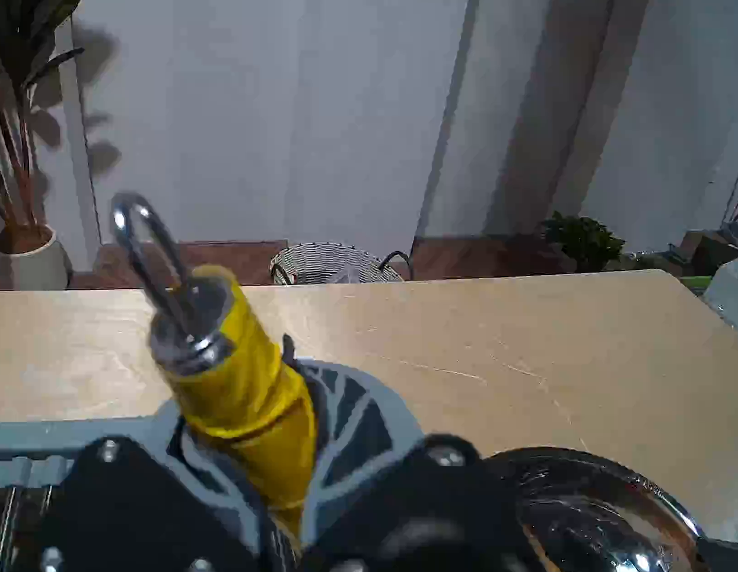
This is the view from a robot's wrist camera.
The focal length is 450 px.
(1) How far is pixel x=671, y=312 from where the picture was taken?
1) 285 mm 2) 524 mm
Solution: 2
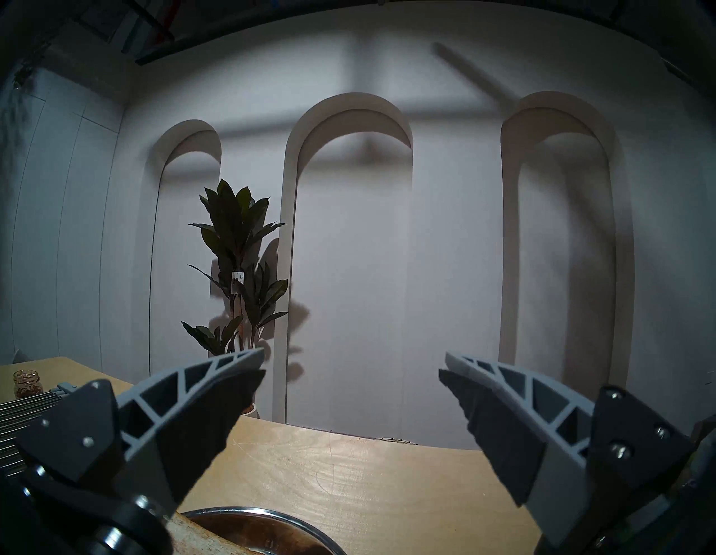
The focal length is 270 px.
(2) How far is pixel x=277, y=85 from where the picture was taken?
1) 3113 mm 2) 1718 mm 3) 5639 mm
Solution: 2
